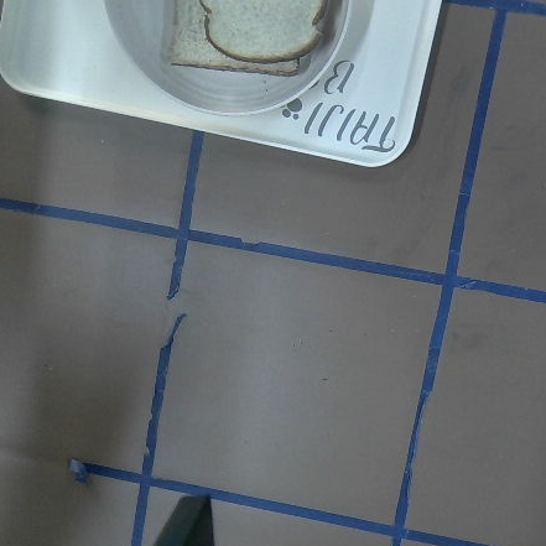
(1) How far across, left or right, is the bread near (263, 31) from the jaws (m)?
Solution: Left: 0.079 meters.
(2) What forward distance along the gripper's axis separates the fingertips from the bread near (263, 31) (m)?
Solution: 0.351 meters.
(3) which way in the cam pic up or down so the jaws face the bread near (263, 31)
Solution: Up.
